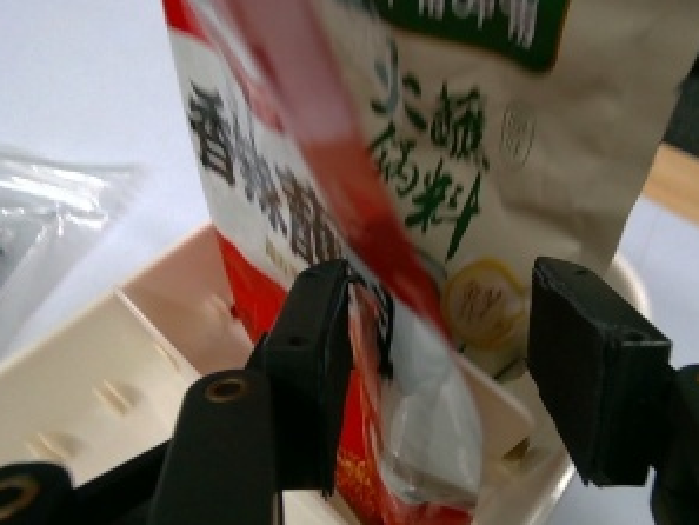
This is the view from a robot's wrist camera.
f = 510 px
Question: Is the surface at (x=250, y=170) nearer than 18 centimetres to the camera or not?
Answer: yes

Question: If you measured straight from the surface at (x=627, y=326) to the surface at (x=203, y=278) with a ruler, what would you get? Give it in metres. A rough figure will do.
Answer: Somewhere around 0.16 metres.

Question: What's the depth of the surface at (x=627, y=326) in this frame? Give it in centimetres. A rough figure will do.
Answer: It's about 7 centimetres away.

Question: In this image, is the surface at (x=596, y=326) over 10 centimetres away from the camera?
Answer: no

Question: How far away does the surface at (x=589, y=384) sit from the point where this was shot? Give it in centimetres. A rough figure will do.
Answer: Approximately 7 centimetres.

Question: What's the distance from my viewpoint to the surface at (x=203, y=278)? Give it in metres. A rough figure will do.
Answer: Estimated at 0.20 metres.

